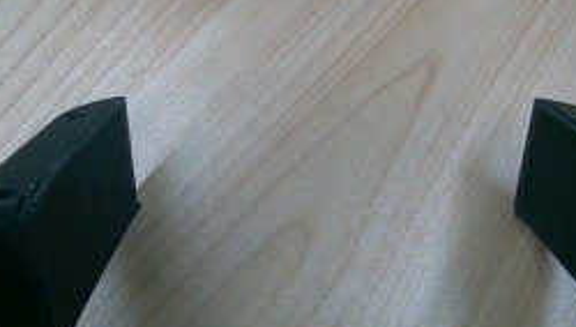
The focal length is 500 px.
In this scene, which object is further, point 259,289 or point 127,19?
point 127,19

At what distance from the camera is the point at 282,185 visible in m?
0.11

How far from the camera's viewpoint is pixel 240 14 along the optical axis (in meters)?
0.12

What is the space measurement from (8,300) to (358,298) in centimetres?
6.1

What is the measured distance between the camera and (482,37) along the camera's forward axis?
0.12 meters

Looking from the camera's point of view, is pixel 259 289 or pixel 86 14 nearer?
pixel 259 289

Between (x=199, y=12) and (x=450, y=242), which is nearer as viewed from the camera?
(x=450, y=242)

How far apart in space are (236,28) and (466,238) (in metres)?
0.07

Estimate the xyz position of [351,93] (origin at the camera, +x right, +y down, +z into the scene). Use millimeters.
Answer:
(15, -17, 117)

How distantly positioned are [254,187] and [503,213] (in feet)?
0.17

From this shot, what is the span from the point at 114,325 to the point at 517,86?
102mm

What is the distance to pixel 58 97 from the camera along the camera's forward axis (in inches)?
4.54

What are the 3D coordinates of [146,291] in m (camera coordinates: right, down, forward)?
(-0.028, 0.025, 0.100)

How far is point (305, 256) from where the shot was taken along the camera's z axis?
0.10 metres

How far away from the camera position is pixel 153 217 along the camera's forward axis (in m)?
0.10

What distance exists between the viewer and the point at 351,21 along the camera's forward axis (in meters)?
0.12

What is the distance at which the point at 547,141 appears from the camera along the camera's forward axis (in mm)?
79

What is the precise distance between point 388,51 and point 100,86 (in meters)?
0.07

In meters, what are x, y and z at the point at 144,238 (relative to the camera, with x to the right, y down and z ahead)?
(-0.029, 0.015, 0.104)

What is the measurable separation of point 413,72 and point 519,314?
57 millimetres

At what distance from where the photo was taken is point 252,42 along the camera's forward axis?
12.1cm
